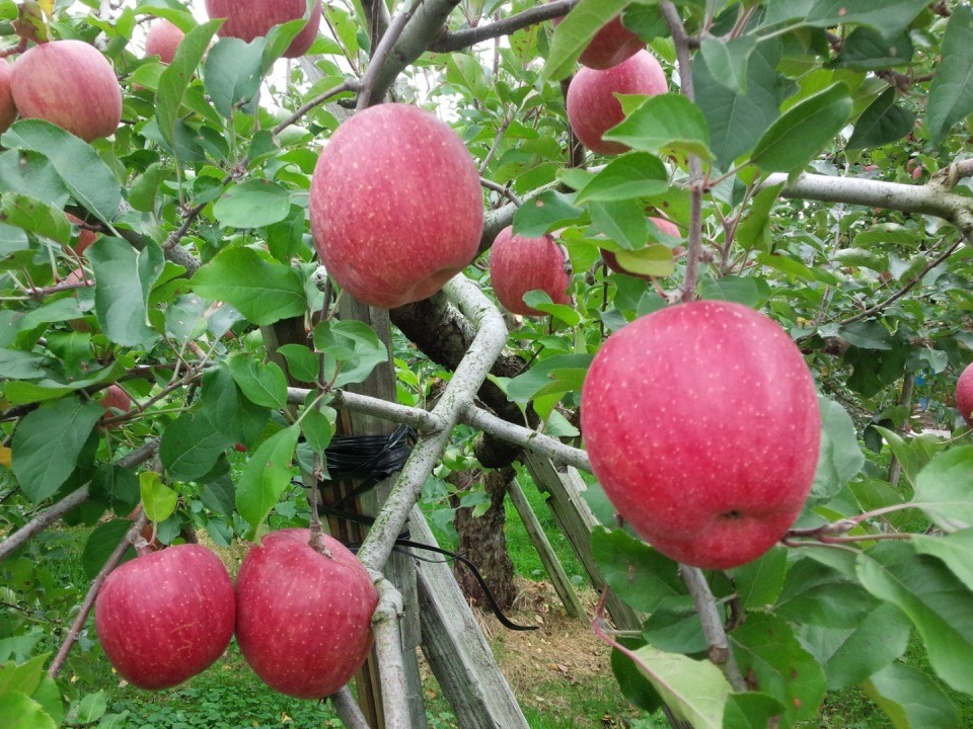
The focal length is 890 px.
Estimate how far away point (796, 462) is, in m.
0.32
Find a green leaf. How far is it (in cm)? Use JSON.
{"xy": [959, 627], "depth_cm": 31.4}
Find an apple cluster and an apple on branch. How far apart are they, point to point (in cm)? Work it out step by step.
Apple cluster: at (258, 613), depth ≈ 51.3 cm
Apple on branch: at (703, 430), depth ≈ 31.5 cm
Offset in the image plane ≈ 22.6 cm
Depth offset = 51.3 - 31.5 = 19.8 cm
Total distance = √(offset in the image plane² + depth offset²) = √(22.6² + 19.8²) = 30.0 cm
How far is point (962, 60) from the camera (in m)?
0.37
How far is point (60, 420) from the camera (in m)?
0.51
